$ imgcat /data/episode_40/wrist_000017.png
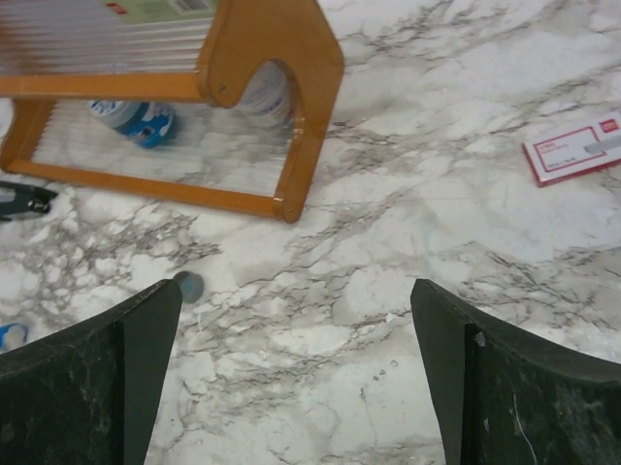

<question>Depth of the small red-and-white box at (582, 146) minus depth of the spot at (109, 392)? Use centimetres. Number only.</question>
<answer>22.3</answer>
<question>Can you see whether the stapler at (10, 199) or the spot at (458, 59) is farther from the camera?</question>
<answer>stapler at (10, 199)</answer>
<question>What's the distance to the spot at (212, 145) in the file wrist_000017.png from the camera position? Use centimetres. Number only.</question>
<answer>48.0</answer>
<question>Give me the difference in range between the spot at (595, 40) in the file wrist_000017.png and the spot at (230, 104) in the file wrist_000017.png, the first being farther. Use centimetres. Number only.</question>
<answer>5.3</answer>
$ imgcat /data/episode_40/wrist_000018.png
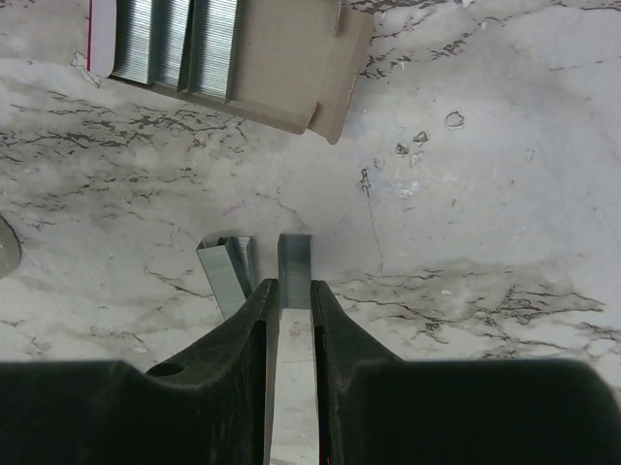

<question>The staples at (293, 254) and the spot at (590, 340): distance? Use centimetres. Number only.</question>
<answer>13.0</answer>
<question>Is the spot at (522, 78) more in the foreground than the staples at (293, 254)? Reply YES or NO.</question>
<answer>YES</answer>
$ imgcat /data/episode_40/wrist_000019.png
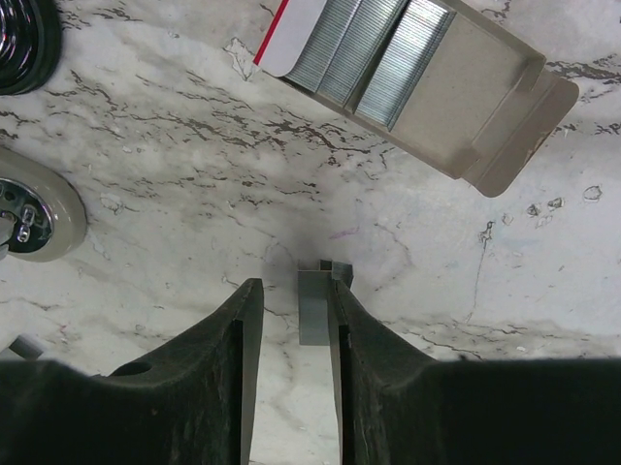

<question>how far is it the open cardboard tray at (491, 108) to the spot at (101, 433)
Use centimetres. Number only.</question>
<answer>12.7</answer>
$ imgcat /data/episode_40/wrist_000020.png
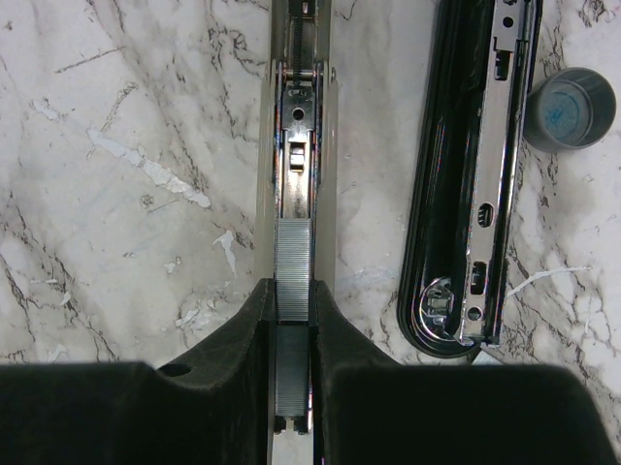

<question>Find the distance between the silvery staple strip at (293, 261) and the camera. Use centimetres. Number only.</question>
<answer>15.1</answer>
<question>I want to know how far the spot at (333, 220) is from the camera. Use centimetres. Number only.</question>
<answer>18.2</answer>
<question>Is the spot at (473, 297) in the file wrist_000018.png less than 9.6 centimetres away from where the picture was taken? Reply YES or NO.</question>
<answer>NO</answer>
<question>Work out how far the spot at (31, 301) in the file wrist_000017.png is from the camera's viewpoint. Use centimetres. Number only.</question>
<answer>53.8</answer>
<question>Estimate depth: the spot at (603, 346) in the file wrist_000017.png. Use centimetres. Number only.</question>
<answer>28.6</answer>
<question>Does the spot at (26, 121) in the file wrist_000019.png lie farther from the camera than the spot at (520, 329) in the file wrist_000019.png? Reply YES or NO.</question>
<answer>NO</answer>
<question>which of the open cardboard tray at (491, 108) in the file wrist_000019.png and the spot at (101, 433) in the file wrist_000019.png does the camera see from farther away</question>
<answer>open cardboard tray at (491, 108) in the file wrist_000019.png</answer>
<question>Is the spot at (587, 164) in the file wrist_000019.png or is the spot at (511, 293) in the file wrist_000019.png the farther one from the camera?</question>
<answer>spot at (511, 293) in the file wrist_000019.png</answer>
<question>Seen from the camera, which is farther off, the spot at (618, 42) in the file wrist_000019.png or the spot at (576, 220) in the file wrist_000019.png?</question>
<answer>spot at (576, 220) in the file wrist_000019.png</answer>
